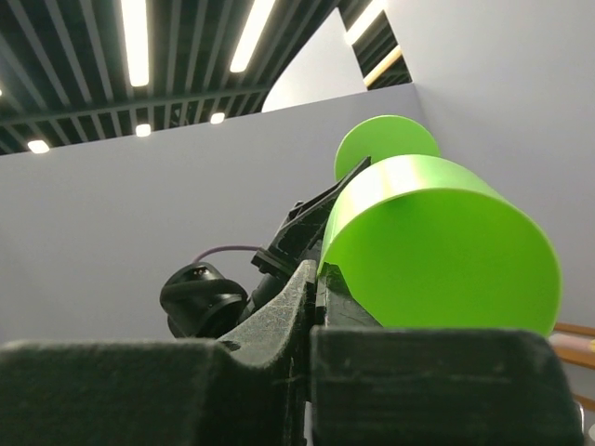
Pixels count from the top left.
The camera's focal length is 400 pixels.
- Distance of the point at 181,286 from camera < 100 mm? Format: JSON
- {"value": false}
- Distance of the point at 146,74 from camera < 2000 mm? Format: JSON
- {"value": false}
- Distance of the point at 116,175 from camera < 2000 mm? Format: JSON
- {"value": true}
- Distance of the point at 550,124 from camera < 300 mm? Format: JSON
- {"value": false}
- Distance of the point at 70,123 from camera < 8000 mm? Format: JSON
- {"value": true}
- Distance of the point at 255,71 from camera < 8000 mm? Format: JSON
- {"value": true}
